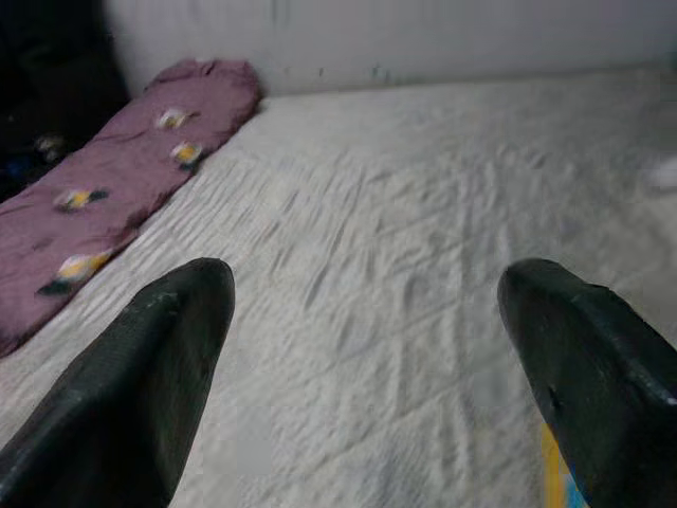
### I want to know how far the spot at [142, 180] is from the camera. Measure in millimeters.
About 1058 millimeters

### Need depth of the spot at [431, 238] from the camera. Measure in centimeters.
About 71.5 centimeters

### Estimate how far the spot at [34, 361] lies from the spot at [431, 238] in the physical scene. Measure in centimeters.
About 63.8 centimeters

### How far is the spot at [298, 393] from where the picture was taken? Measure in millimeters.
About 512 millimeters

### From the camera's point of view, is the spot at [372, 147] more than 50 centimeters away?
Yes

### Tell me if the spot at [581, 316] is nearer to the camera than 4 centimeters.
No

